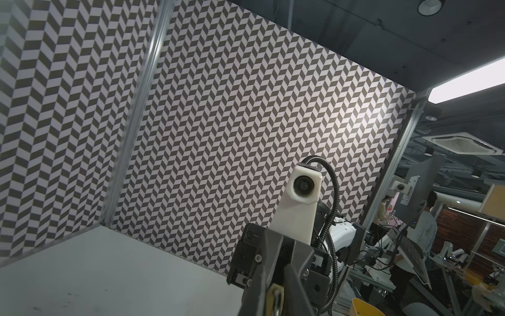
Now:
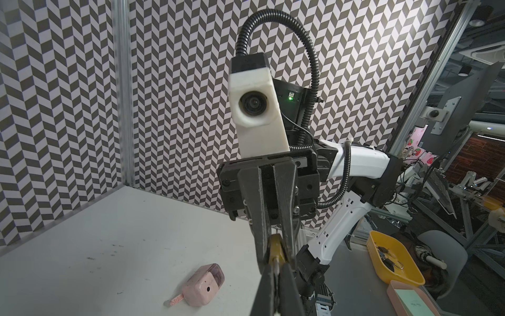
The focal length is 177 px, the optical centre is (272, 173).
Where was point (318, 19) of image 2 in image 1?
[305, 105]
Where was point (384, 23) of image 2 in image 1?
[356, 114]
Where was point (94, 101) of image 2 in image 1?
[98, 142]
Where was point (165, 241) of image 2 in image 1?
[130, 295]
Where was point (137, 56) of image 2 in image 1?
[149, 111]
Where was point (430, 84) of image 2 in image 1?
[394, 163]
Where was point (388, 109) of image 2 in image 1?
[363, 178]
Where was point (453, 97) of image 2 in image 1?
[414, 175]
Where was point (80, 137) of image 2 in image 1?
[73, 173]
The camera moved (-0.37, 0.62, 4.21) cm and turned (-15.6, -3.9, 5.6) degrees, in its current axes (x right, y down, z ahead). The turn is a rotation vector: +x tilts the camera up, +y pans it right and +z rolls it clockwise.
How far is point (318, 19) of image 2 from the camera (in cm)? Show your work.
Match in image 1: (305, 105)
Lens distortion: small, but non-square pixels can throw off triangulation
Depth ≈ 55.5 cm
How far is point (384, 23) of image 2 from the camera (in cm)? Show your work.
Match in image 1: (356, 114)
Lens distortion: small, but non-square pixels can throw off triangulation
Depth ≈ 55.3 cm
